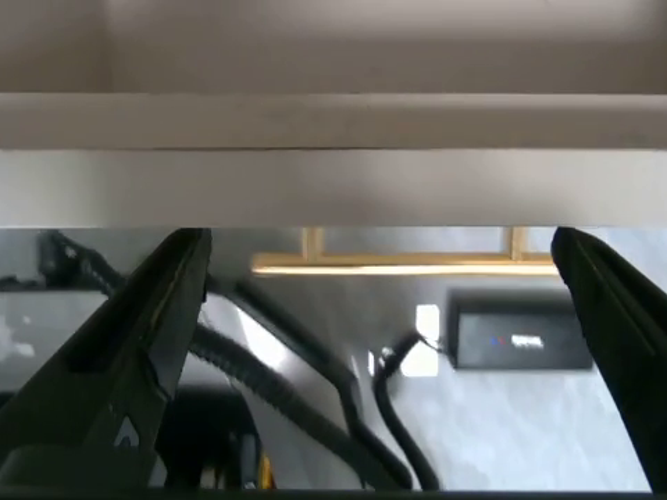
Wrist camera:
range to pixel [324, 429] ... 46.2 cm.
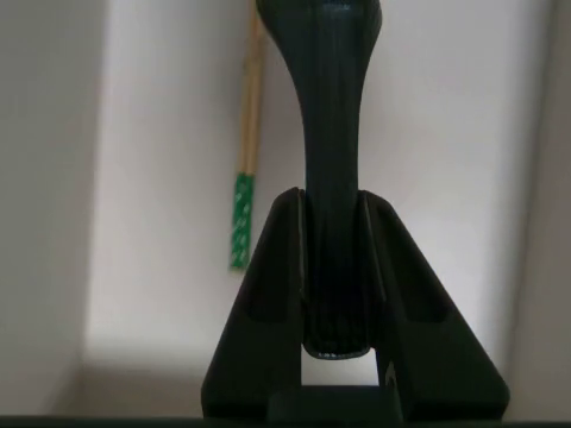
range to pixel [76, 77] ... 25.8 cm.
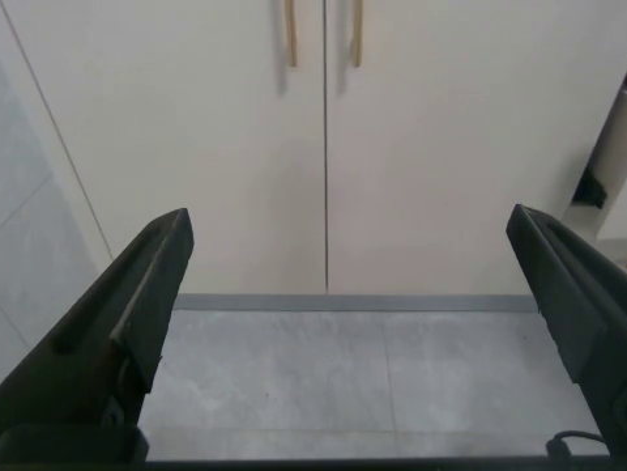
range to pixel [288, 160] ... 67.1 cm.
